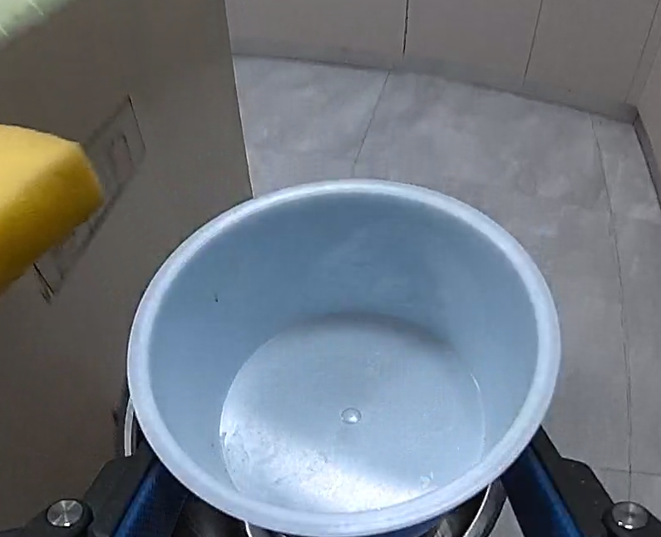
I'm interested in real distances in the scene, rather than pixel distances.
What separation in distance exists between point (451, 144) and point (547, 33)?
53.1cm

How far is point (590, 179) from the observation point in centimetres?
141.2

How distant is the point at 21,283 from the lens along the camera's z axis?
0.359 m

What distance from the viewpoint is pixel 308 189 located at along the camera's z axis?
0.405 ft

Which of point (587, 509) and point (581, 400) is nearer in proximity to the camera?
point (587, 509)

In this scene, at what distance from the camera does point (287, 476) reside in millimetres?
109

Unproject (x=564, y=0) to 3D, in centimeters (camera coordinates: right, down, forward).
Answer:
(74.0, -86.2, 134.6)

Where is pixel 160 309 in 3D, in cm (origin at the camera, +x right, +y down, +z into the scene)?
(-3.6, 0.9, 10.5)

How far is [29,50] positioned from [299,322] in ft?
0.978

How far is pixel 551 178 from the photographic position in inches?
55.69

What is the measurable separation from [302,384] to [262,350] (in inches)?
0.57

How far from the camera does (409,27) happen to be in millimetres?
1604

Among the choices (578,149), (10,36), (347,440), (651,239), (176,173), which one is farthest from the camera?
(578,149)

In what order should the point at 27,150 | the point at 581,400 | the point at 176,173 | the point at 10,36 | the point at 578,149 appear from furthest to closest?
the point at 578,149 → the point at 581,400 → the point at 176,173 → the point at 10,36 → the point at 27,150

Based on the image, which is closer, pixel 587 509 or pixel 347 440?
pixel 587 509

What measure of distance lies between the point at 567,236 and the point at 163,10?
1.162 metres

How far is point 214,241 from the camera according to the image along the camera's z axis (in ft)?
0.380

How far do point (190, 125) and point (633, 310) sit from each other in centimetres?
110.6

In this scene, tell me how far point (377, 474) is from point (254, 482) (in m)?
0.028

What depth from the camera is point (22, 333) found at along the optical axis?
367mm

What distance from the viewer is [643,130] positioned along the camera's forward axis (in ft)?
4.869

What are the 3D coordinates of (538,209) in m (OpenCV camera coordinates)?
(0.577, -0.165, 1.332)

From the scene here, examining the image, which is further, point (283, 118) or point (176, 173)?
point (283, 118)
